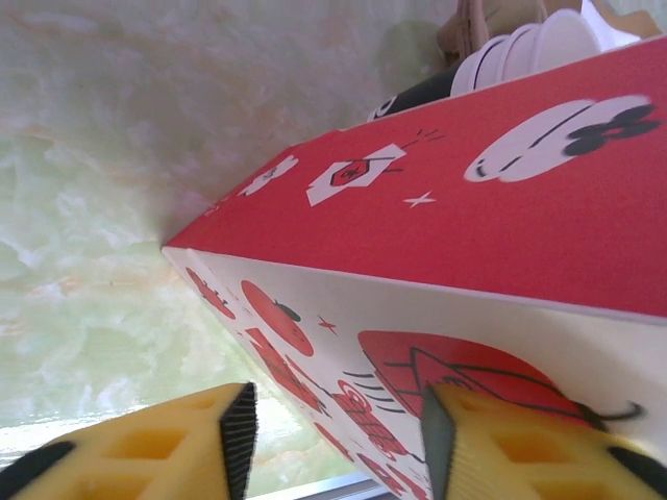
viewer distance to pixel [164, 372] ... 24.0 cm
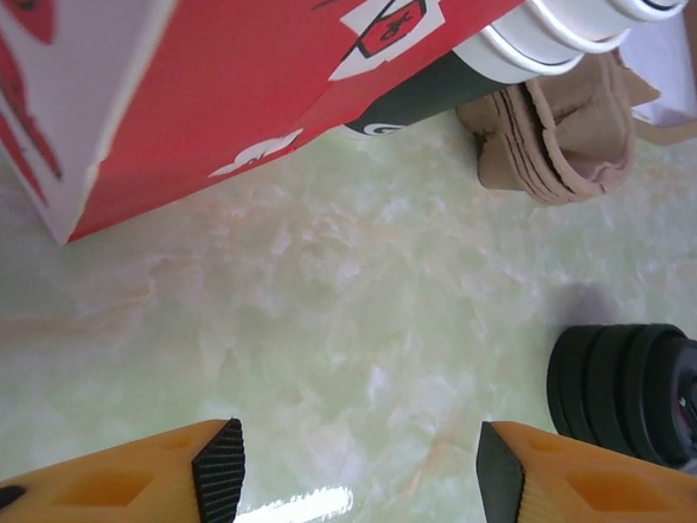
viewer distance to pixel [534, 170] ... 24.5 cm
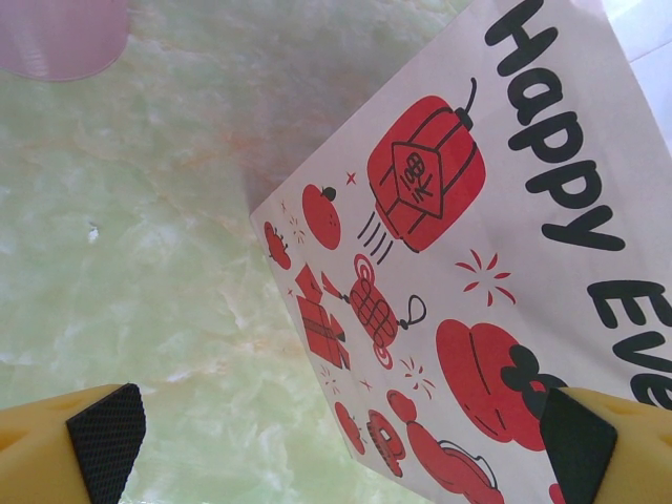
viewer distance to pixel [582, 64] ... 10.3 cm
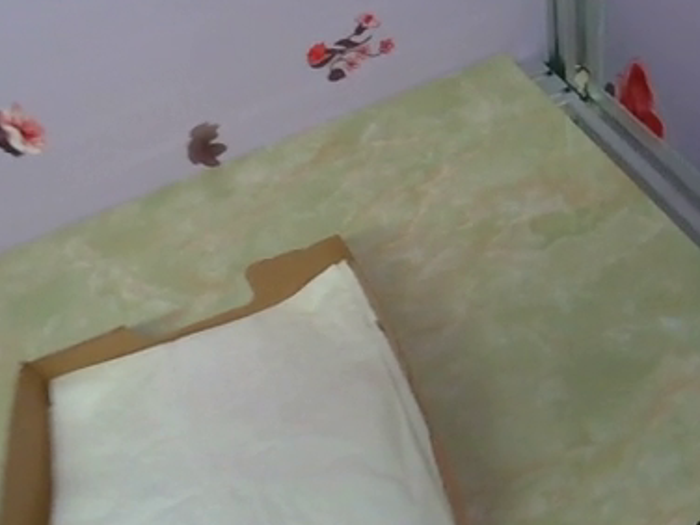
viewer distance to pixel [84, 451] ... 40.5 cm
